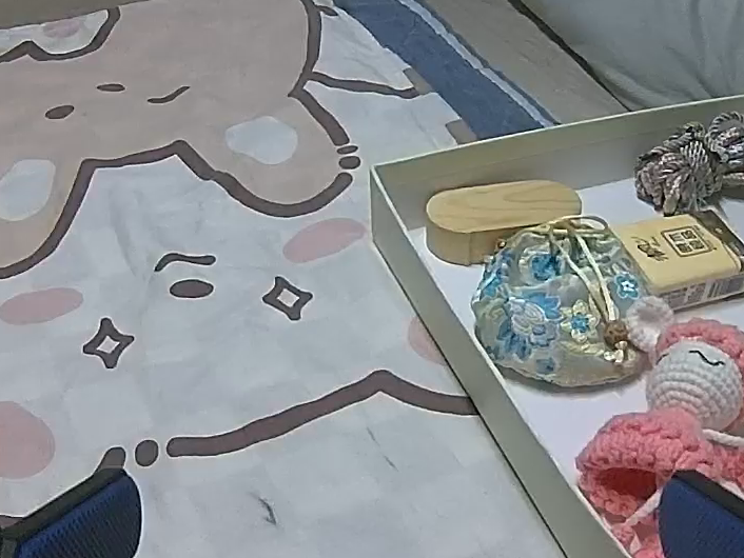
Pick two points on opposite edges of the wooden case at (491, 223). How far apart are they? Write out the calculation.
True span ≈ 8.8 cm
Endpoints: (427, 230), (579, 214)
Span in the image = √((579 - 427)² + (230 - 214)²) = 153 px
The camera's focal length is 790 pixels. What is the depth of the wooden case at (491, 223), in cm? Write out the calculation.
Depth = focal length × true span / span in the image = 790 × 8.8 / 153 = 45.4 cm
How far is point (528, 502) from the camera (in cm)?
33.0
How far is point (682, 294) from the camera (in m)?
0.408
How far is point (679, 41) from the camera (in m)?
0.585
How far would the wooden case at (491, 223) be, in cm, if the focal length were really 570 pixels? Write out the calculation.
Depth = focal length × true span / span in the image = 570 × 8.8 / 153 = 32.8 cm
